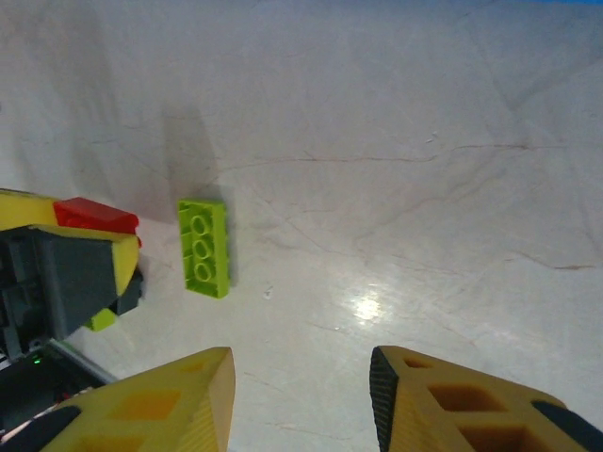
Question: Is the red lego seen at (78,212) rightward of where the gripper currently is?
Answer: no

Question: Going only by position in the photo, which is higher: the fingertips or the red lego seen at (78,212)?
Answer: The red lego seen at (78,212) is higher in the photo.

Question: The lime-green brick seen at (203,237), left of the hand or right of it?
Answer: Left, I think.

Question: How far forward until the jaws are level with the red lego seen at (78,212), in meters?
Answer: Roughly 0.153 m ahead of the tips.

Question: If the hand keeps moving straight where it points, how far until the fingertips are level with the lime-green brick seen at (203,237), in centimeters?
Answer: Roughly 14.5 cm.

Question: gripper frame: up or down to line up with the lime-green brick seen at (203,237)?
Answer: Move down.

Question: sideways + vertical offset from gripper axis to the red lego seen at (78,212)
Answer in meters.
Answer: It's 0.146 m left and 0.025 m down in the gripper's frame.

